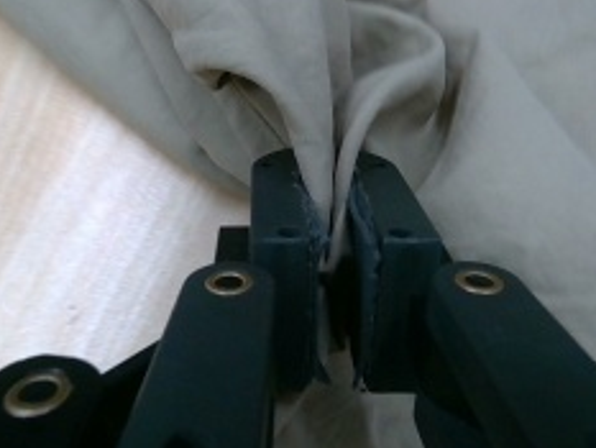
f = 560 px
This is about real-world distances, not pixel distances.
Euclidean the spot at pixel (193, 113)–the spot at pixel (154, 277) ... 4 cm.
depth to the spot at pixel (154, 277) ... 13 cm.
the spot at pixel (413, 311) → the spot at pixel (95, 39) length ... 12 cm.
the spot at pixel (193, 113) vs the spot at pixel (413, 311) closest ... The spot at pixel (413, 311).
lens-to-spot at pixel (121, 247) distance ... 13 cm.
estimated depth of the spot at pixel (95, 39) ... 15 cm.
